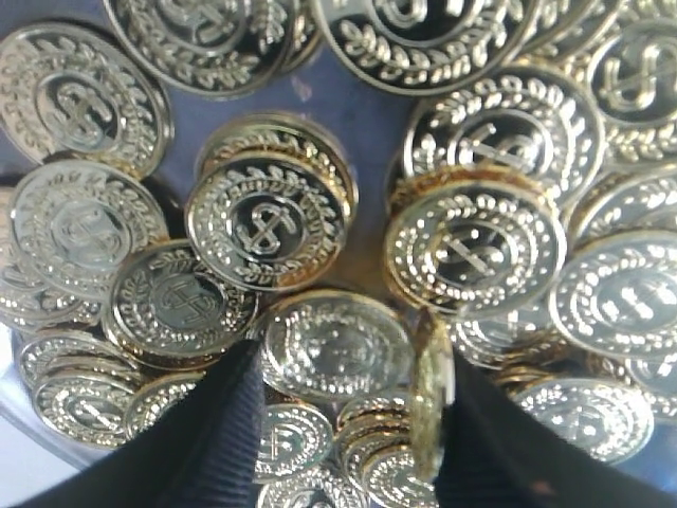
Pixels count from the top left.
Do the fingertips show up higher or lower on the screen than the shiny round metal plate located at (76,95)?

lower

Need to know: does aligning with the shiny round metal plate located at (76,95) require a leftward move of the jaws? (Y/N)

Y

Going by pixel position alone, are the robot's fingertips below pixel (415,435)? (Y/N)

N

